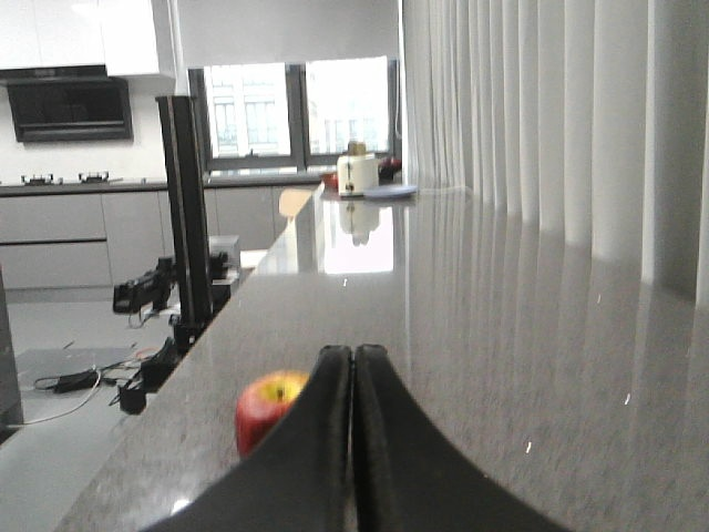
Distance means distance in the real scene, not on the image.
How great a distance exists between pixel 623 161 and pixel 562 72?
1.069 feet

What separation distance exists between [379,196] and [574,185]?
1.106 m

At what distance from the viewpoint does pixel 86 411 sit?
7.679 ft

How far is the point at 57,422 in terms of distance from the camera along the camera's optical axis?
7.395 ft

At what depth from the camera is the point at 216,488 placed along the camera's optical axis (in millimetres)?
72

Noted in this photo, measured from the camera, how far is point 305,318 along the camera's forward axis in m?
0.759

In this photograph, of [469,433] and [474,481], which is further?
[469,433]

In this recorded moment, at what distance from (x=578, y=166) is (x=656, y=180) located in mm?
302

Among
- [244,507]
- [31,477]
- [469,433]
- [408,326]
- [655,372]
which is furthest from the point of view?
[31,477]

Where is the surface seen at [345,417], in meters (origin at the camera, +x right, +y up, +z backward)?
(-0.002, -0.030, -0.095)

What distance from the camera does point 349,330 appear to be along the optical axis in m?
0.702

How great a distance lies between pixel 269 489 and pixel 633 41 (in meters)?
0.996

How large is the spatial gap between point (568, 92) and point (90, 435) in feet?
6.807

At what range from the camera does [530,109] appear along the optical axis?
137.0cm

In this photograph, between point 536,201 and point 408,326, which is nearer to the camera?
point 408,326

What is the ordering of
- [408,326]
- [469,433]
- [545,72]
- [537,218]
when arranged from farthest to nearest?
[537,218], [545,72], [408,326], [469,433]

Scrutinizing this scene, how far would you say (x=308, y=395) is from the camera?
100mm

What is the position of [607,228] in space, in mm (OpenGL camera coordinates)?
(439, 27, -971)

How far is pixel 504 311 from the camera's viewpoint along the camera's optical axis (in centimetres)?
73.8

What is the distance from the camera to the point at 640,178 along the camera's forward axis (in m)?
0.895

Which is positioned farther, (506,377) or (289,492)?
(506,377)

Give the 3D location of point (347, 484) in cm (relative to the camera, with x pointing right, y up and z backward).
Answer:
(-0.2, -3.7, -8.5)

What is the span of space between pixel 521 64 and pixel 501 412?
1137 millimetres
